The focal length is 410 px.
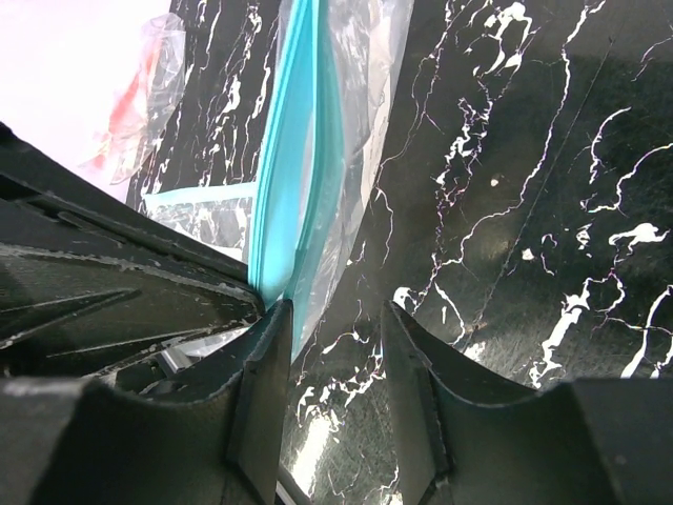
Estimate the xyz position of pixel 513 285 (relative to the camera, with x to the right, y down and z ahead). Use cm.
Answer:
(10.1, 1.7, 24.0)

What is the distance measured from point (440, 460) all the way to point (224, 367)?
0.047 metres

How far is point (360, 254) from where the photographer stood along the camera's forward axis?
0.321m

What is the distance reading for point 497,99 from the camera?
25.3 centimetres

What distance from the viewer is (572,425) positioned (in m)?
0.034

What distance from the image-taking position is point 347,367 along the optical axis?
323mm

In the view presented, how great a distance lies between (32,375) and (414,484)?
116mm

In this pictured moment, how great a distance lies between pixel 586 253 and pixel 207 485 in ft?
0.713

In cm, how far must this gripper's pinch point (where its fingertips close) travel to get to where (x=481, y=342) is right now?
13.9

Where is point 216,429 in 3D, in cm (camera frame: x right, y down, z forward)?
(-1.8, 2.5, 6.0)

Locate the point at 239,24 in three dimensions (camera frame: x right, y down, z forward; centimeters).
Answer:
(-11.4, -26.0, 45.8)

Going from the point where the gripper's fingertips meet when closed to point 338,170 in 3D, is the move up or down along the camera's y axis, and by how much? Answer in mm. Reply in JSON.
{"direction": "up", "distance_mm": 43}

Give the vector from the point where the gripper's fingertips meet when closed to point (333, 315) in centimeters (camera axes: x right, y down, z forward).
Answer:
(-0.4, 2.8, 18.6)

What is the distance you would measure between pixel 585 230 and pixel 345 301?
175 millimetres

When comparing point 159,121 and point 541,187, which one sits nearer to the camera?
point 541,187

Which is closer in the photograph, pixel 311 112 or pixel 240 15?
pixel 311 112

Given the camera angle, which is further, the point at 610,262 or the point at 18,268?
the point at 610,262

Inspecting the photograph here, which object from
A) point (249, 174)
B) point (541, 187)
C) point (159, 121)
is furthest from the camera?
point (159, 121)

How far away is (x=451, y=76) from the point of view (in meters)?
0.275

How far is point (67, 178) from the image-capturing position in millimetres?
111

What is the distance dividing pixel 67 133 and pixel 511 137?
0.641 metres

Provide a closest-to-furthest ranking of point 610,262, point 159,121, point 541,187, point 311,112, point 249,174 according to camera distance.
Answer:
point 311,112 < point 610,262 < point 541,187 < point 249,174 < point 159,121

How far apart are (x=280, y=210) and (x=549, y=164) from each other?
0.185 m

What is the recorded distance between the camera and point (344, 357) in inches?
12.83

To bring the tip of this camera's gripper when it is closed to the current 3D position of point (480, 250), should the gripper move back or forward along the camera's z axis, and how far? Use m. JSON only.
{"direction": "forward", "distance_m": 0.106}

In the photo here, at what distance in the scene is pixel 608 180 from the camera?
0.692 ft

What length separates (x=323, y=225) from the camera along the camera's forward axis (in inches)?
4.68
